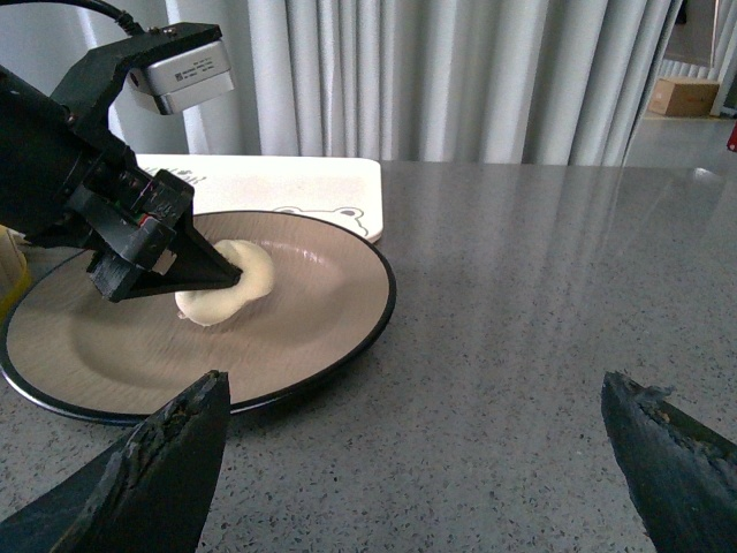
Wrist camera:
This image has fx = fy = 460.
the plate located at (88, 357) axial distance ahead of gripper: 11.5 cm
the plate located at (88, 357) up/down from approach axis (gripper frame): 8.7 cm down
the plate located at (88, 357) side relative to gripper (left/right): left
